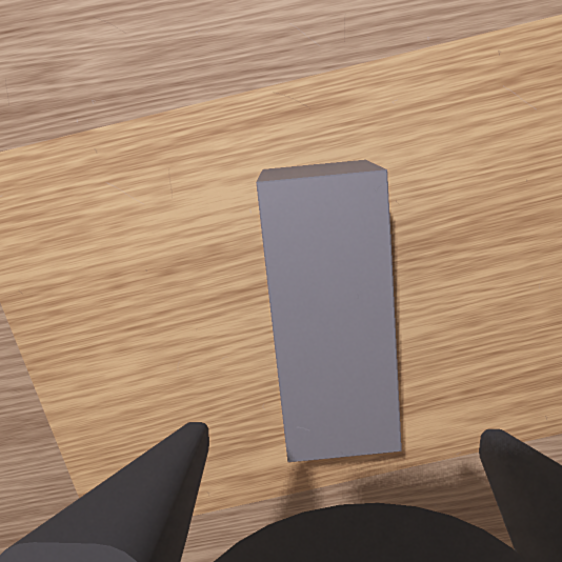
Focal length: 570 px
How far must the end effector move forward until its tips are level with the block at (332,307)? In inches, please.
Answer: 4.6 in
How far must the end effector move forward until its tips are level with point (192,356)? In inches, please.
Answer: 7.1 in
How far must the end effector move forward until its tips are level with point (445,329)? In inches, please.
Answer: 7.4 in
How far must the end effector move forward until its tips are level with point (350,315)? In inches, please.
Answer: 4.6 in
